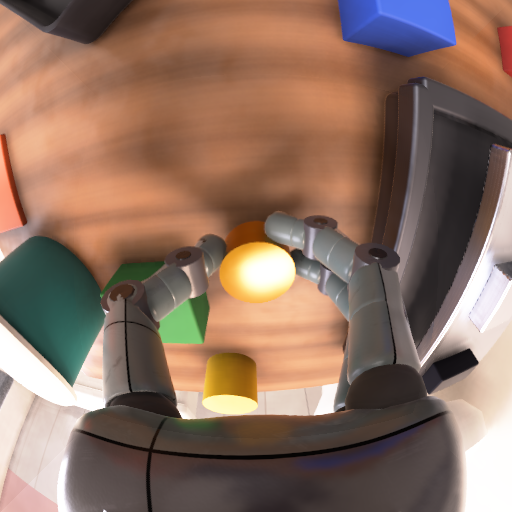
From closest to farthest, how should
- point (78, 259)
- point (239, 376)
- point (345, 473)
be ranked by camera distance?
1. point (345, 473)
2. point (78, 259)
3. point (239, 376)

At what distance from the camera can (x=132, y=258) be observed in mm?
165

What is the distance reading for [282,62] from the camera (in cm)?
10.0

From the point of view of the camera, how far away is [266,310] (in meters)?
0.195

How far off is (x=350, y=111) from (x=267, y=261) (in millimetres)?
104

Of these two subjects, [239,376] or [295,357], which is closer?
[239,376]

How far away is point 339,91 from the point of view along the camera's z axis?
0.108m

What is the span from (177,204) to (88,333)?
136 millimetres

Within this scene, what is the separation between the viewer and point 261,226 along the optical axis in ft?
0.414

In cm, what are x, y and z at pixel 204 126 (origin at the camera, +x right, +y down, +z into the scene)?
(-3.0, -7.6, 11.9)

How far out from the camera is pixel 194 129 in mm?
120

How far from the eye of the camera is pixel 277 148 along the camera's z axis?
0.128 meters

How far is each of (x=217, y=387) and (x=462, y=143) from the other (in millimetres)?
276

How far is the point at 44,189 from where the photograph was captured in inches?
5.05

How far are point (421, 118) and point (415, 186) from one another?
0.035m

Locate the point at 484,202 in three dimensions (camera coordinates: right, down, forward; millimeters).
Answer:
(122, -29, 79)

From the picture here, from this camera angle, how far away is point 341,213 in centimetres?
15.0

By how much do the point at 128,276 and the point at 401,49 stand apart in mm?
238

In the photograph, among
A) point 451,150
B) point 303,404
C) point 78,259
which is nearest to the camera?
point 451,150

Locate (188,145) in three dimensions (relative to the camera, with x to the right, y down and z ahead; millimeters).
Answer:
(-41, -66, 125)

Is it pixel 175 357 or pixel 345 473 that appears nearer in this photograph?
pixel 345 473

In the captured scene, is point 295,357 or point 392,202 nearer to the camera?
point 392,202

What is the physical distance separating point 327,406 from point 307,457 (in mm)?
627
